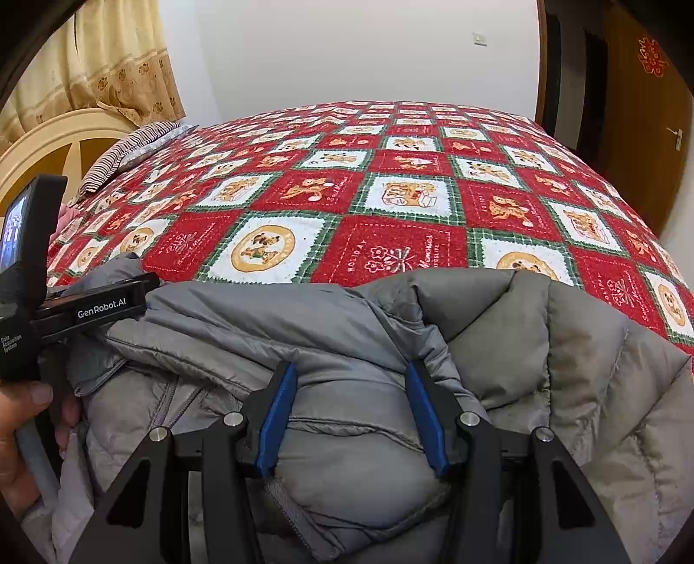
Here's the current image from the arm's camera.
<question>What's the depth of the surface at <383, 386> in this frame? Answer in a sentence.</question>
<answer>In this image, the depth of the surface at <383, 386> is roughly 3.8 inches.</answer>
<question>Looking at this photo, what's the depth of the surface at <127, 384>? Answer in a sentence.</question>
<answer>Relative to the camera, the surface at <127, 384> sits at a depth of 4.0 inches.</answer>
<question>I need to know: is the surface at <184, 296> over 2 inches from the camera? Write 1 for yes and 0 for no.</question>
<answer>1</answer>
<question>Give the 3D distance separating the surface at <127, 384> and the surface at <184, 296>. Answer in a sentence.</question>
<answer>The Euclidean distance from the surface at <127, 384> to the surface at <184, 296> measures 2.4 inches.</answer>
